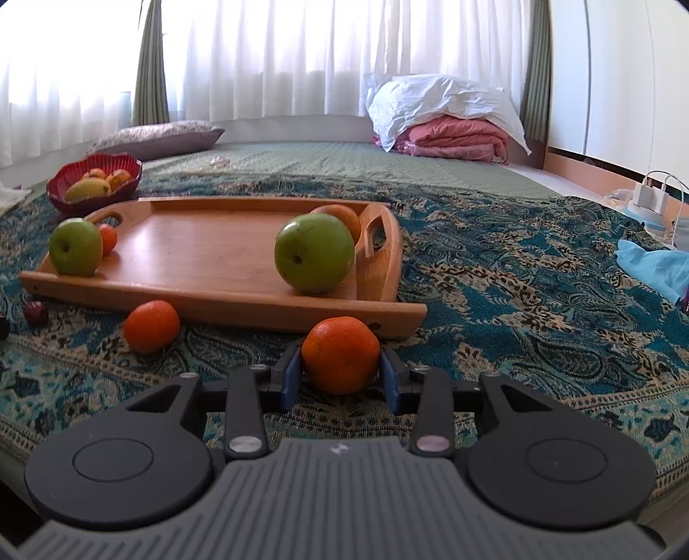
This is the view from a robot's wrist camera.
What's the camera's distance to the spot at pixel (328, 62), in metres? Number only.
1.430
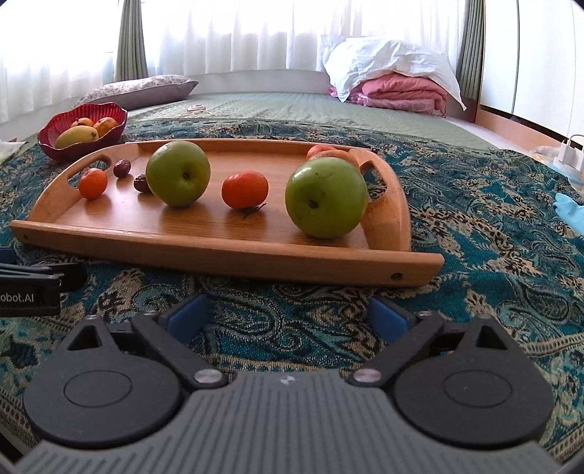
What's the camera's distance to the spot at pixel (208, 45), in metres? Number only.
1.362
